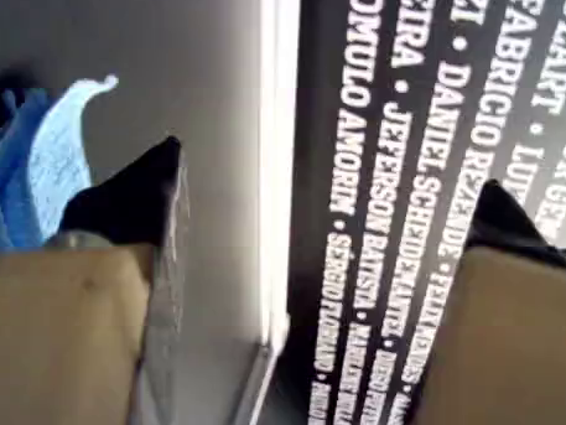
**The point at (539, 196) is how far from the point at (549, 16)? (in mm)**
Roughly 203 millimeters in a straight line.

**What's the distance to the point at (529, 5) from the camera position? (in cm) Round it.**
It's roughly 54 centimeters from the lens.

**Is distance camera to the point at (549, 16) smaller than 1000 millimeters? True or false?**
true

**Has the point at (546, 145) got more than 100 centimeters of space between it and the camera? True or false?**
false

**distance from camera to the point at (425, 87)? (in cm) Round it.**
Depth: 62 centimeters.

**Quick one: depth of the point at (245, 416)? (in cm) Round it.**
80 centimeters or so.

